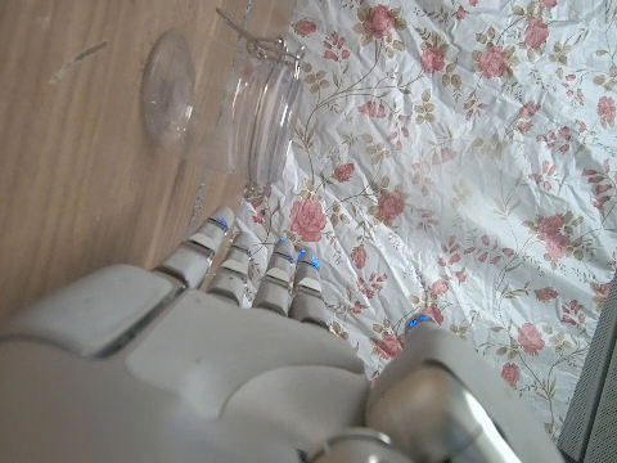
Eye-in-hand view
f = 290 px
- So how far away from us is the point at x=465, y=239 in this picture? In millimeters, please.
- About 616 mm from the camera.
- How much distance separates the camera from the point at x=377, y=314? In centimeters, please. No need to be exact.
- About 60 cm.
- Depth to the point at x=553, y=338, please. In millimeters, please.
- The camera is 637 mm from the point at x=553, y=338.
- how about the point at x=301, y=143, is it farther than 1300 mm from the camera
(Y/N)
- N
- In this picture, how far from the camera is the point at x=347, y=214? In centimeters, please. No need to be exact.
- I'd estimate 60 cm.
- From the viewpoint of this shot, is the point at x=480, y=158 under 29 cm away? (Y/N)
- N
